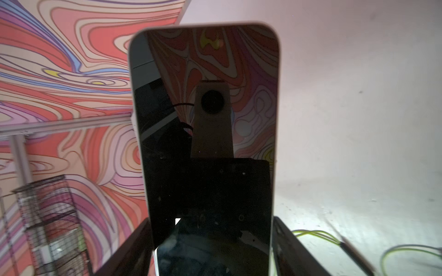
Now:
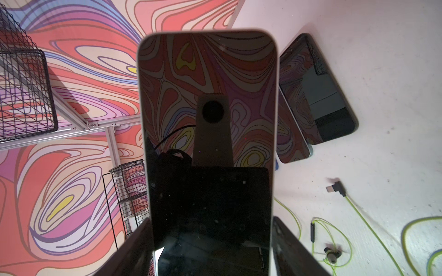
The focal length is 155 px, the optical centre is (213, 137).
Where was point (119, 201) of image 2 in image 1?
[27, 228]
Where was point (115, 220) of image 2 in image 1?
[19, 253]
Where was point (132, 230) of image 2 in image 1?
[45, 262]
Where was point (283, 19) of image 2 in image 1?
hidden
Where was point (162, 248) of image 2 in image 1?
moved
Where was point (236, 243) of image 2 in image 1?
moved
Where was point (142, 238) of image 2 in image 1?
on the gripper
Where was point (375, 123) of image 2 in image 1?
hidden
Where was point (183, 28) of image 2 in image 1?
[116, 40]
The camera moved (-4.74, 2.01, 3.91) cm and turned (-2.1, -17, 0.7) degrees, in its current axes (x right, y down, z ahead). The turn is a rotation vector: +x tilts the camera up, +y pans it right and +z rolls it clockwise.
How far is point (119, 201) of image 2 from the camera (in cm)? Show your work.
Same point in image 1: (27, 228)
Lens distortion: small, but non-square pixels can throw off triangulation
Depth ≈ 59.1 cm
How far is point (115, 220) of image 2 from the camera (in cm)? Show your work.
Same point in image 1: (19, 253)
Lens distortion: small, but non-square pixels can throw off triangulation
Depth ≈ 60.7 cm
